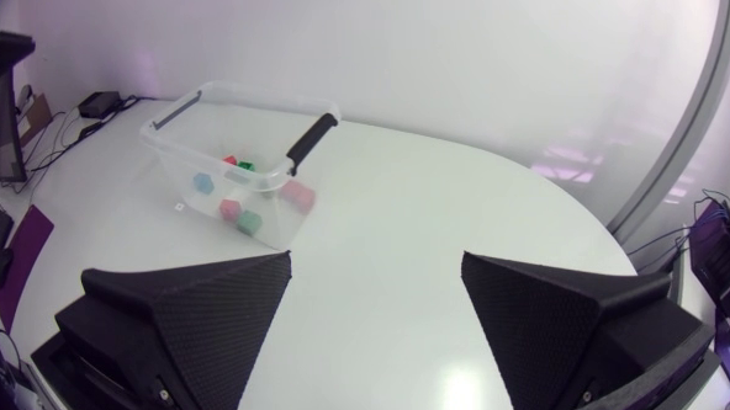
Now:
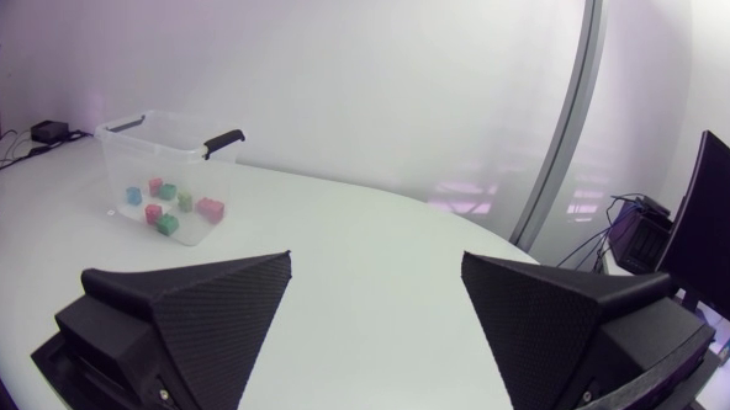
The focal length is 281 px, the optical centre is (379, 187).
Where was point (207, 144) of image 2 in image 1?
[292, 154]
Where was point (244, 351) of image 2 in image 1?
on the gripper
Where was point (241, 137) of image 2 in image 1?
[333, 122]
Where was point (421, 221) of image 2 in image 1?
[528, 199]
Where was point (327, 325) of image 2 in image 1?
[431, 348]
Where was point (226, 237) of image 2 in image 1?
[318, 229]
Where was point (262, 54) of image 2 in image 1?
out of view
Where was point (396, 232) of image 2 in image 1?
[504, 216]
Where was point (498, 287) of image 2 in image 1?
on the gripper
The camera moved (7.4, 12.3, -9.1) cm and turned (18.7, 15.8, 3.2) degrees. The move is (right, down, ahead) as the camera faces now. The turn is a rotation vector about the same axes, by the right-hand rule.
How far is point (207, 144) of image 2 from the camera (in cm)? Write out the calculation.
Match in image 1: (292, 154)
Lens distortion: too large to triangulate
Depth by eye ≈ 34.6 cm
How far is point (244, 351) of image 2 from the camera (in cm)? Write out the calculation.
Match in image 1: it moves with the camera, so can't triangulate
Depth by eye ≈ 6.4 cm
